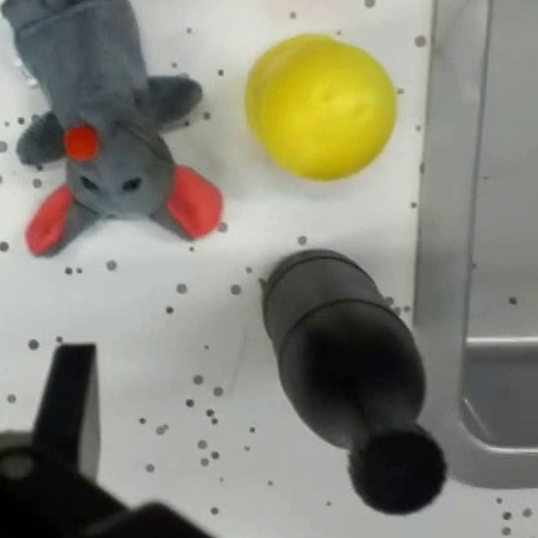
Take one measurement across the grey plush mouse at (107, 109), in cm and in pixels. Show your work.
Actual span ≈ 4.2 cm
Edge pixels: (41, 117), (199, 99)
Span in pixels = √((199 - 41)² + (117 - 99)²) = 159 px
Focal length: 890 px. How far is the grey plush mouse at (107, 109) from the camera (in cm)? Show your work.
Depth = focal length · actual span / span in pixels = 890 · 4.2 / 159 = 23.5 cm
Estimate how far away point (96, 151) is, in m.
0.200
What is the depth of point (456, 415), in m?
0.265
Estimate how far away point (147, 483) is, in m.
0.271
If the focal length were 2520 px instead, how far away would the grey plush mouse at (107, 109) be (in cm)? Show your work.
Depth = focal length · actual span / span in pixels = 2520 · 4.2 / 159 = 66.6 cm
